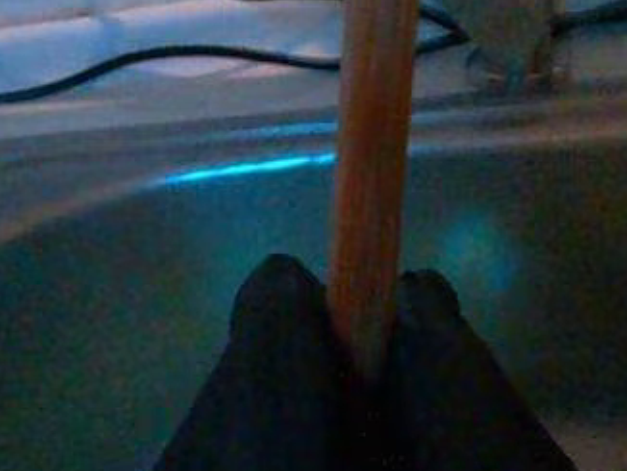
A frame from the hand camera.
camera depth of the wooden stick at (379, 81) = 3.2in
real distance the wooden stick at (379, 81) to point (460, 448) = 1.5in
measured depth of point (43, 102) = 15.4in
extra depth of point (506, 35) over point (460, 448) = 8.4in
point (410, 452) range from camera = 2.8in
